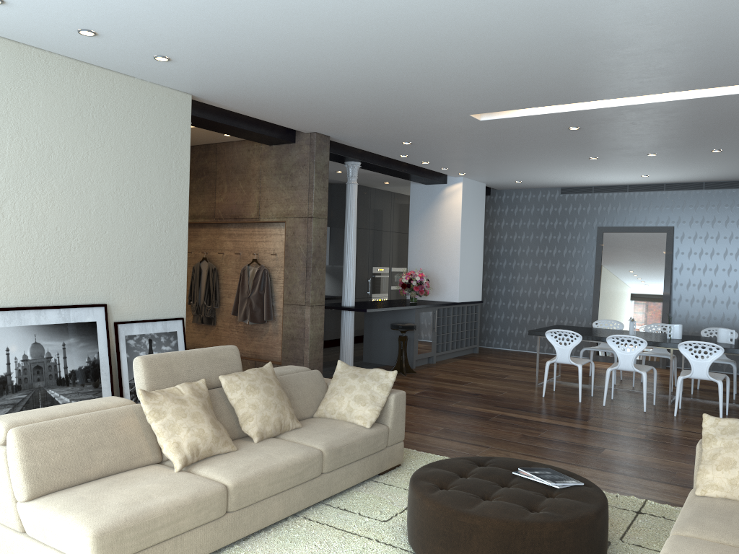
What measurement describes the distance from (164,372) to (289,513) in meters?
1.10

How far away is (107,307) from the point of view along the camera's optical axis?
514cm

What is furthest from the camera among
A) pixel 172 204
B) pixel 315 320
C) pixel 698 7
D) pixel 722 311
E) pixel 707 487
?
pixel 722 311

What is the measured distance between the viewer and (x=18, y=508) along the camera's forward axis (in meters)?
2.96

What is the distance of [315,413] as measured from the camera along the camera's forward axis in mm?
4660

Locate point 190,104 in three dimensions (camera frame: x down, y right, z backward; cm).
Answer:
(-155, -161, -575)

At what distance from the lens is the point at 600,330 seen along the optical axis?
8.65 metres

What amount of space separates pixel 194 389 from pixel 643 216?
8.98 meters

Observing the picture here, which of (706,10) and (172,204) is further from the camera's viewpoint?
(172,204)

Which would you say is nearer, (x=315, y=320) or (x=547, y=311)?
(x=315, y=320)

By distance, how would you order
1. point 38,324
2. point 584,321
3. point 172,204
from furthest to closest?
point 584,321, point 172,204, point 38,324

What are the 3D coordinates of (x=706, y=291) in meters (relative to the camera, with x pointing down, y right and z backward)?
(0.23, 5.33, -10.13)

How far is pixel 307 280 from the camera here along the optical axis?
7.30m

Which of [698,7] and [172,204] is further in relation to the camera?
[172,204]

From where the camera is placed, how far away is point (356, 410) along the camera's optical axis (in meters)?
4.52

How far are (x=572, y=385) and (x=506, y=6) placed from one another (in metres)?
6.02

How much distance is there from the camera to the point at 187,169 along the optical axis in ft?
18.9

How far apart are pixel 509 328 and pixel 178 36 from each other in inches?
353

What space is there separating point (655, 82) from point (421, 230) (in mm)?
6140

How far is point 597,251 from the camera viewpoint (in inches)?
432

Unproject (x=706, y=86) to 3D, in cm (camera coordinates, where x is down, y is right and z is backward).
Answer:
(-149, 264, -501)

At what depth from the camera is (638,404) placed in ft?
24.3

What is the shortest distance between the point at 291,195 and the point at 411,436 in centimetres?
321
